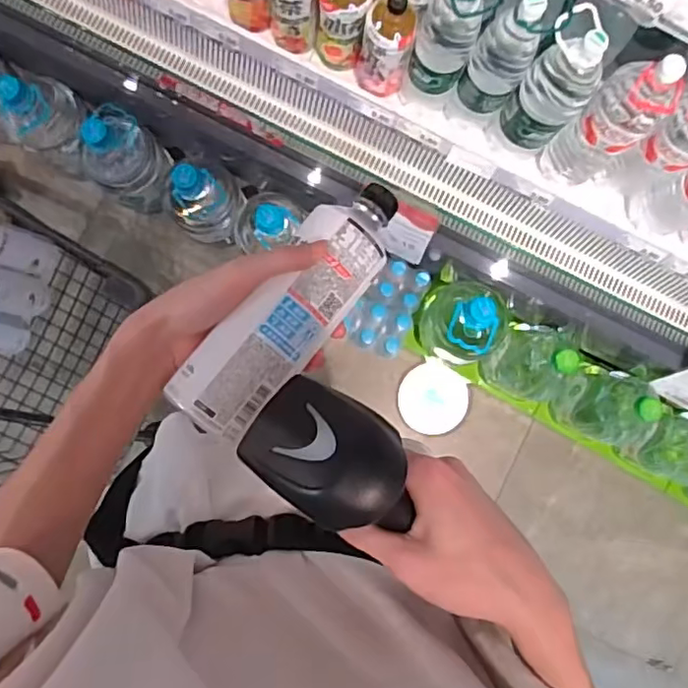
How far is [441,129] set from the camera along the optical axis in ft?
3.43

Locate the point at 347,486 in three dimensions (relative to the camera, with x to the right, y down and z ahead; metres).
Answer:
(0.002, 0.080, 0.328)

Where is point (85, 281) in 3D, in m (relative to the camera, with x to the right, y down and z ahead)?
(-0.436, -0.106, 0.974)

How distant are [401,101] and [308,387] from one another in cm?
84.0

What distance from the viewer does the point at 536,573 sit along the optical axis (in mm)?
322

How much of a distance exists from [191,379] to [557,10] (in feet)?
2.34

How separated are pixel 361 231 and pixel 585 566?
4.420ft

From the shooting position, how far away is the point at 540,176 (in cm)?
106.9

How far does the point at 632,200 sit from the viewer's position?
3.402 feet

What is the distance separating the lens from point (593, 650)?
4.794ft

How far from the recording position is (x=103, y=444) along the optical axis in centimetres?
37.9

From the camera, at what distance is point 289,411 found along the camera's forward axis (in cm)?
35.0

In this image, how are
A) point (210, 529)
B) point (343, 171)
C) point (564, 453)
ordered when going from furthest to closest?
1. point (564, 453)
2. point (343, 171)
3. point (210, 529)

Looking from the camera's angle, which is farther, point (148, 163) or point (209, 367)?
point (148, 163)

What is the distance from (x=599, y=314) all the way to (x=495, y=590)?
3.376 feet

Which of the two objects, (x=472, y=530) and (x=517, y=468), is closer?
(x=472, y=530)

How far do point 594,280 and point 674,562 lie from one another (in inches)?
30.08

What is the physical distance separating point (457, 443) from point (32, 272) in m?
1.00

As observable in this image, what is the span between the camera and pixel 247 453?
35.6 cm

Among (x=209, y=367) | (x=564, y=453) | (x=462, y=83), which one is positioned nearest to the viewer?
(x=209, y=367)

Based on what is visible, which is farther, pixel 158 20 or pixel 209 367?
pixel 158 20

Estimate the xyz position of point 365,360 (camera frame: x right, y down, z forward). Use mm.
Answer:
(53, 41, 1434)

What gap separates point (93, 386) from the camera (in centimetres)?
37.5
